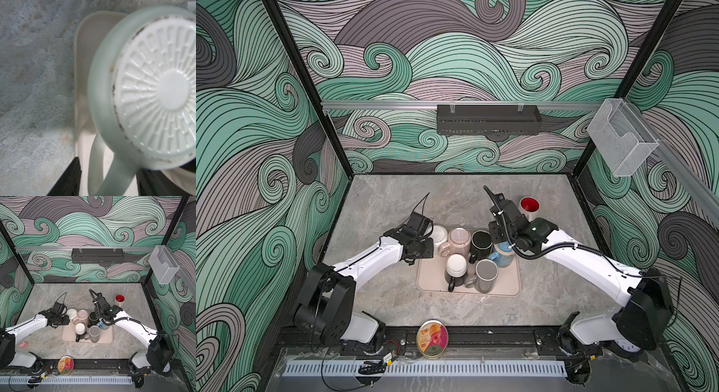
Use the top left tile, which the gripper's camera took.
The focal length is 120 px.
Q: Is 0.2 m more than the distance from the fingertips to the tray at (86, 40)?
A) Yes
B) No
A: A
